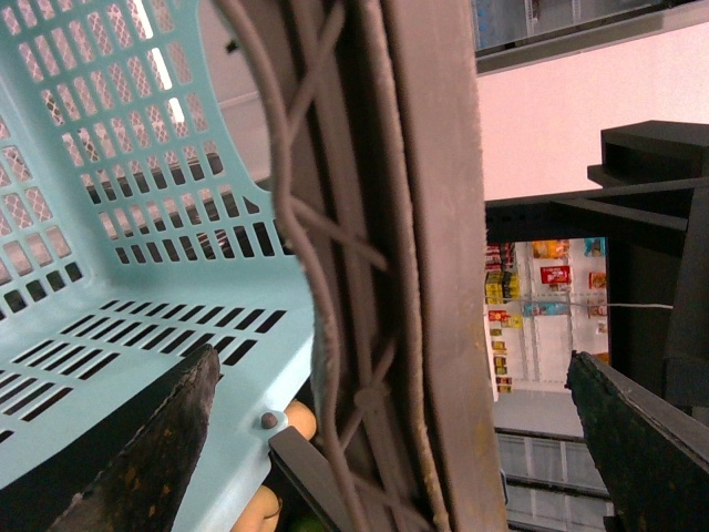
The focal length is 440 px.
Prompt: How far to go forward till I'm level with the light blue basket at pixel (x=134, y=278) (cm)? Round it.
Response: 20 centimetres forward.

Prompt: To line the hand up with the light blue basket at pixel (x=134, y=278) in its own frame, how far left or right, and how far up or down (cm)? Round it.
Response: It's 17 centimetres to the left and 10 centimetres down.

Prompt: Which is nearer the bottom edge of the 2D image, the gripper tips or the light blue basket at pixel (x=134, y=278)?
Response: The gripper tips are nearer the bottom of the 2D image than the light blue basket at pixel (x=134, y=278).

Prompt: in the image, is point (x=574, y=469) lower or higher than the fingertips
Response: Point (x=574, y=469) is lower in the image.

